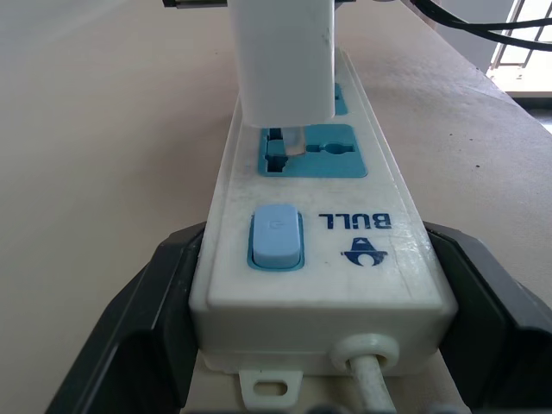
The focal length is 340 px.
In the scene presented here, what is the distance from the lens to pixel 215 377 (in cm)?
8.6

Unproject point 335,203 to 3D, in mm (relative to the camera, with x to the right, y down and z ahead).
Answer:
(16, -1, 91)

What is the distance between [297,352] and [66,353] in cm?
6.0

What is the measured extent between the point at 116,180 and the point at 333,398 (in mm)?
115

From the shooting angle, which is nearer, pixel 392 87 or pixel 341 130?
pixel 341 130

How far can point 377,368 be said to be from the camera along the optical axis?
0.073 m

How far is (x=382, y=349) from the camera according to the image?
2.86 inches

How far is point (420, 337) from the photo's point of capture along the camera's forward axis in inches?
2.91

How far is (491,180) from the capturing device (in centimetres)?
14.8

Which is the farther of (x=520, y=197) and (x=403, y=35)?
(x=403, y=35)

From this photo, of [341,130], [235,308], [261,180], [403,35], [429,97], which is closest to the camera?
[235,308]

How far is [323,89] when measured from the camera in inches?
3.29

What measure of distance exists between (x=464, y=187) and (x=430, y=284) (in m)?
0.089

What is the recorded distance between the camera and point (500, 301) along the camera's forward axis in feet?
0.202

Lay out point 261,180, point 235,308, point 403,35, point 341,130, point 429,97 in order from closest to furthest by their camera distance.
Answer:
point 235,308 → point 261,180 → point 341,130 → point 429,97 → point 403,35

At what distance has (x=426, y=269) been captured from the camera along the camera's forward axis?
0.247 feet

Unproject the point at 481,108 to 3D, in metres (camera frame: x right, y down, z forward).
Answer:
(0.121, -0.059, 0.198)

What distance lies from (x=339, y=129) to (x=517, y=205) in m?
0.082

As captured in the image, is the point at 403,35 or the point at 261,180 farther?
the point at 403,35

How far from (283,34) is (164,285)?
0.058 m

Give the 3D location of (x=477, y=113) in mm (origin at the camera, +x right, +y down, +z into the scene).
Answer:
(115, -55, 193)

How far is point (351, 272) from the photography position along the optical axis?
75 millimetres
